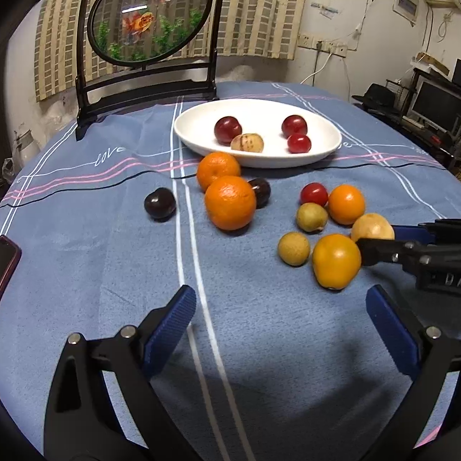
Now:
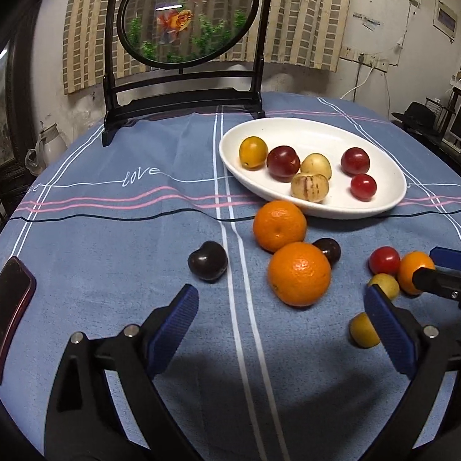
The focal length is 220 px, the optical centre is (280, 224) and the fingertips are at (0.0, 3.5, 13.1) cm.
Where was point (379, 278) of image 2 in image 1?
[304, 207]
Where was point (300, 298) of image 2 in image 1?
[228, 216]
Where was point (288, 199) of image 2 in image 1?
[225, 151]
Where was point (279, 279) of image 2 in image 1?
[210, 202]
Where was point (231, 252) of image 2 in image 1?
[180, 196]
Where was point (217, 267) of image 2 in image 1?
[166, 206]
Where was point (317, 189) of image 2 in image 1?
[251, 144]
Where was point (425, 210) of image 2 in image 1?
[364, 163]
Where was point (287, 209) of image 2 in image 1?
[221, 156]
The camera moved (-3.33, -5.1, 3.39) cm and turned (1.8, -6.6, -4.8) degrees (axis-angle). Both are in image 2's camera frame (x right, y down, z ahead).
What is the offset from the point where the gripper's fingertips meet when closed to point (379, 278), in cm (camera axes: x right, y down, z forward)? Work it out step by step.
In image 1: (304, 207)
Lens distortion: too large to triangulate
Depth ≈ 15.9 cm
Right of the camera ≈ 7.8 cm
Down from the camera ≈ 4.3 cm
From the fingertips = (right, down, depth) - fingertips = (7.8, 4.3, 15.9) - (0.0, 3.5, 13.1) = (7.8, 0.8, 2.8) cm
Would the fingertips close on that exact spot? no
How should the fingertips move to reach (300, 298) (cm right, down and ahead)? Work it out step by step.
In image 1: (228, 216)
Lens distortion: small
With the camera's turn undone = (228, 216) rotated by (-1.8, 6.6, 4.8) degrees = (255, 220)
Disparity in y = 220 - 298 = -78 px
Pixels from centre = 220 - 224 = -4 px
Depth = (focal length · move down - pixels from centre · move ahead) / disparity = (220 · (-5.1) - (-4) · 3.39) / (-78) = (-1122 - (-13.56)) / (-78) = -1108.44 / (-78) = 14.2 cm
Right of the camera = (x - centre x) · depth / focal length = (300 - 280) · 14.2 / 220 = 1.3 cm
Down from the camera = (y - centre y) · depth / focal length = (298 - 224) · 14.2 / 220 = 4.8 cm
From the fingertips = (right, down, depth) - fingertips = (1.3, 4.8, 14.2) - (0.0, 3.5, 13.1) = (1.3, 1.3, 1.1) cm
Would the fingertips close on that exact spot? maybe
